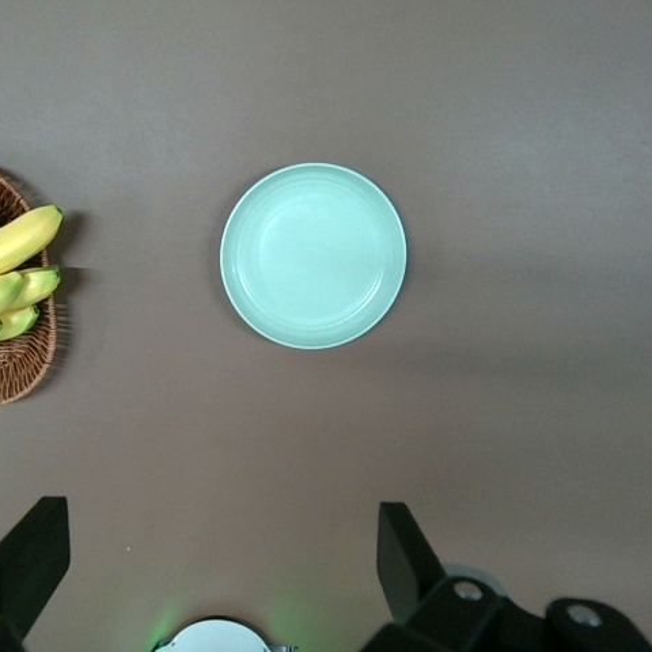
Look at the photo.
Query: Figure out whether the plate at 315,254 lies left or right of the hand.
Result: right
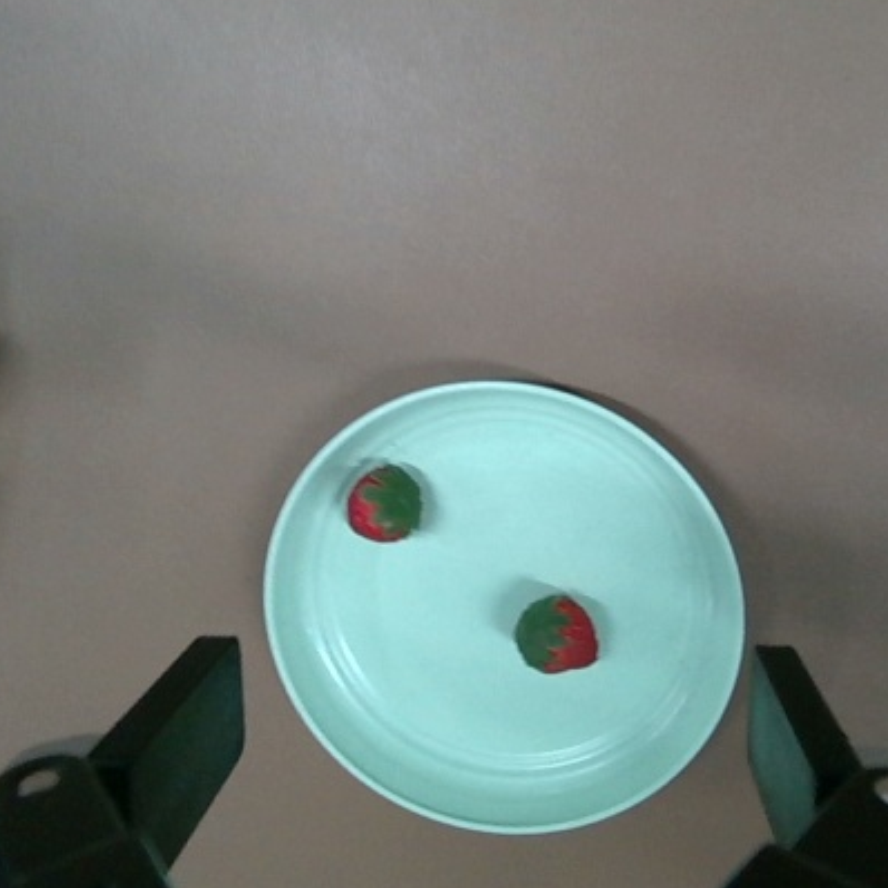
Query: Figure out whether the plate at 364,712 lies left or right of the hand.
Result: left
